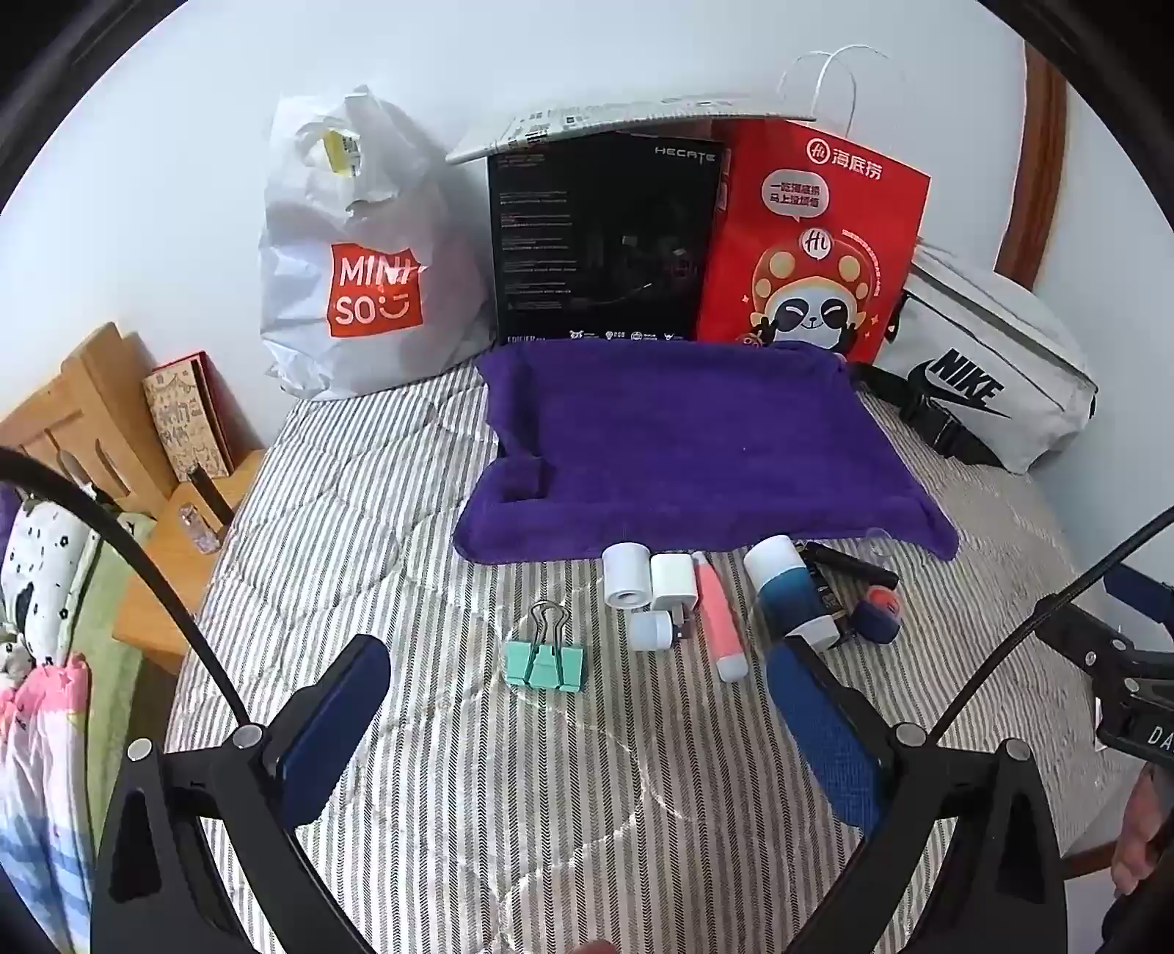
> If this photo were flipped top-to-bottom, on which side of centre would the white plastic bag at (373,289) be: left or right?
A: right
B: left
B
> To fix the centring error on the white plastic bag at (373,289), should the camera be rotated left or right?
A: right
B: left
B
